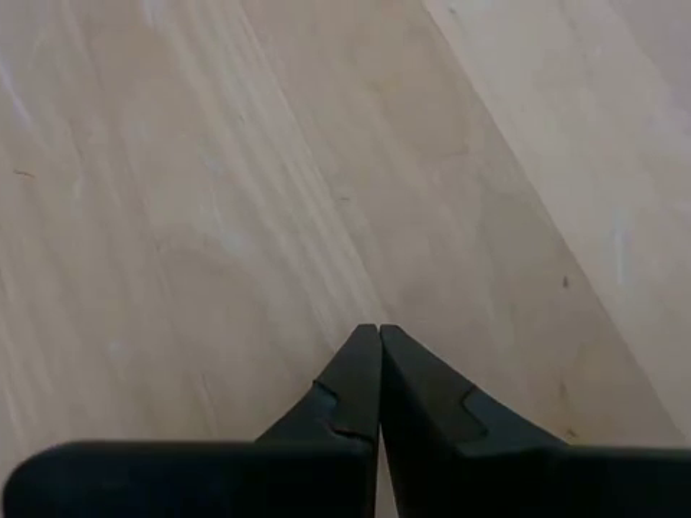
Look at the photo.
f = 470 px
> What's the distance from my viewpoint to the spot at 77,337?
Looks like 0.12 meters.
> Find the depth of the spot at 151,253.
Close to 0.12 meters.
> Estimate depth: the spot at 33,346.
The camera is 0.12 meters from the spot at 33,346.
